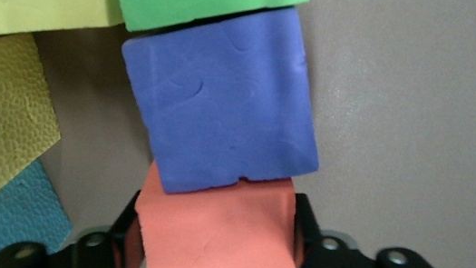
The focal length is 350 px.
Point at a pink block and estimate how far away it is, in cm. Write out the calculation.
Position in the image: (219, 243)
Opposite edges: (142, 232), (293, 232)
Apparent size = 293 - 142 = 151 px
Actual size ≈ 5.9 cm
Distance from the camera = focal length · actual size / apparent size = 350 · 5.9 / 151 = 13.7 cm
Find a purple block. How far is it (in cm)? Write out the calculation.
Position in the image: (221, 91)
Opposite edges: (143, 118), (308, 88)
Apparent size = √((308 - 143)² + (118 - 88)²) = 168 px
Actual size ≈ 5.9 cm
Distance from the camera = focal length · actual size / apparent size = 350 · 5.9 / 168 = 12.3 cm
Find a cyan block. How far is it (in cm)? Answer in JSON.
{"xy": [24, 210], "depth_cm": 17.5}
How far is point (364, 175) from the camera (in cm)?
18.8
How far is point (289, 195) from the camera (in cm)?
13.5
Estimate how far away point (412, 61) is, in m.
0.17
